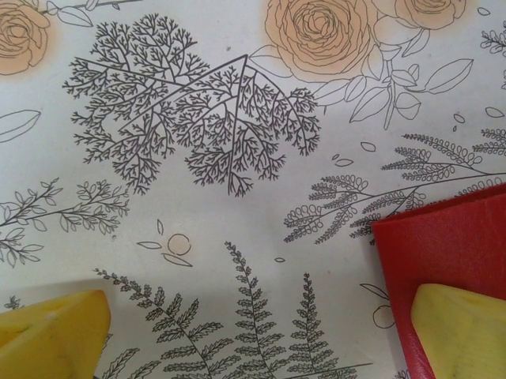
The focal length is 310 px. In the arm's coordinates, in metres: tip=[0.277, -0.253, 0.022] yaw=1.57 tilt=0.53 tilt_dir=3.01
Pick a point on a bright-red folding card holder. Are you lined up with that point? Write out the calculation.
Bright-red folding card holder: pixel (448, 242)
Going straight down, the gripper lands at: (259, 295)
Gap right in the image ≈ 0.059 m
Gap up in the image ≈ 0.017 m
Image right, in the arm's axes = (cos(yaw), sin(yaw)) = (cos(1.57), sin(1.57)) = (0.001, 1.000)
Image up, in the arm's axes = (-sin(yaw), cos(yaw)) = (-1.000, 0.001)
Move = gap right · image right + gap up · image up = 0.059 · (0.001, 1.000) + 0.017 · (-1.000, 0.001) = (-0.017, 0.059) m
New position = tip + move = (0.277, -0.253) + (-0.017, 0.059) = (0.260, -0.194) m
Distance to move = √((-0.017)² + 0.059²) = 0.061 m
Lined up (within 0.02 m)? 0.061 ≥ 0.02, so no
